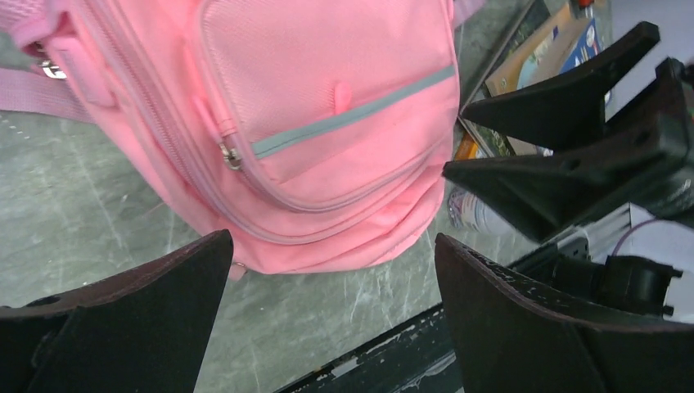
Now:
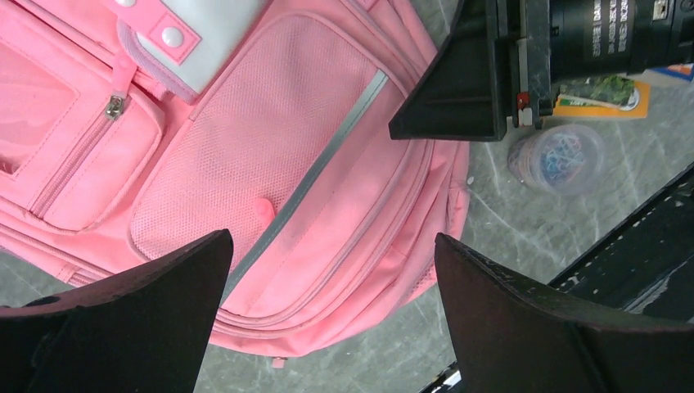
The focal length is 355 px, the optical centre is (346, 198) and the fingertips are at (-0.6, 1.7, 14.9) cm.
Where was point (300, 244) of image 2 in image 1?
[354, 148]
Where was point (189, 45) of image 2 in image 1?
out of view
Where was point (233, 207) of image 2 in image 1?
[320, 73]
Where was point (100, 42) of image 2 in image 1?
out of view
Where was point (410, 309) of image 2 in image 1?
[338, 285]
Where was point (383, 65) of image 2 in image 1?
[456, 63]
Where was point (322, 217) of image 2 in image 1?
[379, 138]
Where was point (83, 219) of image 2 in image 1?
out of view
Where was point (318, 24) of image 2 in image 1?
[438, 3]
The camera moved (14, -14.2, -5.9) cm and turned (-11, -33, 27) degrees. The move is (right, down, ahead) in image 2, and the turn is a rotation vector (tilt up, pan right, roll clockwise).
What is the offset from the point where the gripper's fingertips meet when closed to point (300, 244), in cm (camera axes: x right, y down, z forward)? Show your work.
Same point in image 1: (354, 148)
Lens distortion: small
Corrected for the turn = (354, 148) rotated by (11, 33, -27) degrees = (534, 6)
Disparity in y = 6 − 244 = -238 px
Pixels from centre = 6 − 198 = -192 px
Depth = (focal length × move down − pixels from centre × move ahead) ÷ disparity = (355 × (-14.2) − (-192) × (-5.9)) ÷ (-238) = (-5041 − 1132.8) ÷ (-238) = -6173.8 ÷ (-238) = 25.9 cm
Right of the camera = (x − centre x) × depth ÷ focal length = (300 − 346) × 25.9 ÷ 355 = -3.4 cm
Down from the camera = (y − centre y) × depth ÷ focal length = (244 − 198) × 25.9 ÷ 355 = 3.4 cm
Offset = (right, down, depth) − fingertips = (-3.4, 3.4, 25.9) − (-0.6, 1.7, 14.9) = (-2.8, 1.7, 11.0) cm
Between the fingers? no
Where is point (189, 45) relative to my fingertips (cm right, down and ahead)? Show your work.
Same point in image 1: out of view, so can't triangulate
Depth by eye ≈ 23.2 cm
Right of the camera ≈ -10.4 cm
Down from the camera ≈ -10.1 cm
Offset = (right, down, depth) − fingertips = (-10.4, -10.1, 23.2) − (-0.6, 1.7, 14.9) = (-9.8, -11.8, 8.3) cm
Between the fingers? no
